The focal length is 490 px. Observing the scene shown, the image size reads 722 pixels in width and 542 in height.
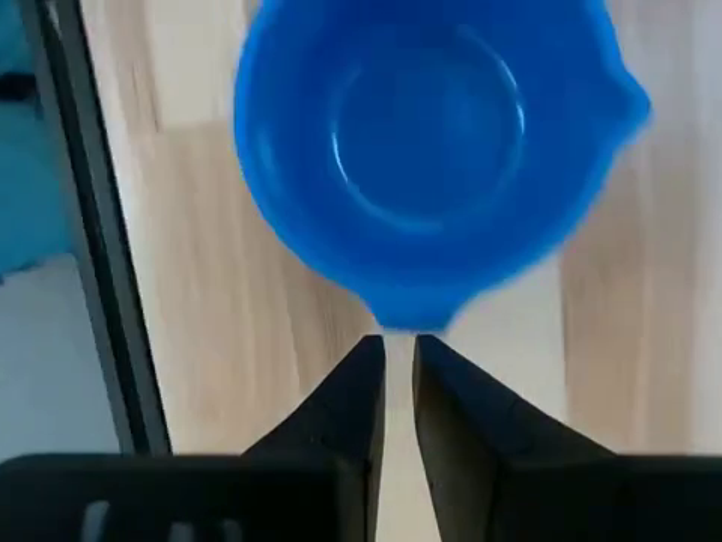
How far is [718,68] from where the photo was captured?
130 mm

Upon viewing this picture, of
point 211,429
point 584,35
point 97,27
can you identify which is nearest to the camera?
point 584,35

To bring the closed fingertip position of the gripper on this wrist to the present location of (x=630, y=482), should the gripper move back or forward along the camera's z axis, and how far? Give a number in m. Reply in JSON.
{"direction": "back", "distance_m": 0.073}

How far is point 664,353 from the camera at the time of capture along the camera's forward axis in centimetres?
14.7

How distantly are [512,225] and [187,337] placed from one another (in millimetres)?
115

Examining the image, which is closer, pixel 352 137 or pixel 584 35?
pixel 584 35

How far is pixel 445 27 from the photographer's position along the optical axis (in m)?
0.131

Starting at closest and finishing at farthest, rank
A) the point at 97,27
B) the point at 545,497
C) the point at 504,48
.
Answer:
the point at 545,497 → the point at 504,48 → the point at 97,27

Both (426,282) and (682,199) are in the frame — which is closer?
(426,282)

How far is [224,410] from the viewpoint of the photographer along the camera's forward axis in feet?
0.572

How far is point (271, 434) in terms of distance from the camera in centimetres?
6.4

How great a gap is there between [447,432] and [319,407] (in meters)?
0.023

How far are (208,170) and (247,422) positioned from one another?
89mm

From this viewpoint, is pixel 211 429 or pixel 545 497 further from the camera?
pixel 211 429

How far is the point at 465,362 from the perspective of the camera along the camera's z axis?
90 millimetres

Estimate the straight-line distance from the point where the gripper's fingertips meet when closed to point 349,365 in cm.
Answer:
2.5

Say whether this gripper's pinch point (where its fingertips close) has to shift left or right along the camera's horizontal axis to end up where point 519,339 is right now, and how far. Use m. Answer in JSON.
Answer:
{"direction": "right", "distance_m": 0.041}

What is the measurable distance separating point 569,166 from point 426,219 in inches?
1.69

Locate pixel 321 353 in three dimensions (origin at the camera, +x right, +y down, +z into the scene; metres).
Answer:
(-0.013, 0.028, 0.164)

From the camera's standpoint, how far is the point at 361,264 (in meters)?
0.115

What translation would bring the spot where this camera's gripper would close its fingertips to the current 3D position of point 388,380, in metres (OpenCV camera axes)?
(0.000, 0.018, 0.053)

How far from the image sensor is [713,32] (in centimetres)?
12.9

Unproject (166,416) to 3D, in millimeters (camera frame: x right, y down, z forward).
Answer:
(-72, 54, 179)

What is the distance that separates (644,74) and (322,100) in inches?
3.48

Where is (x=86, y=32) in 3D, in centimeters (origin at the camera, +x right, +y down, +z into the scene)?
(-8.8, -7.6, 15.3)

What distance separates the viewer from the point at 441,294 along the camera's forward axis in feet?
0.344

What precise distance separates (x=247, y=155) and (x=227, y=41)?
63mm
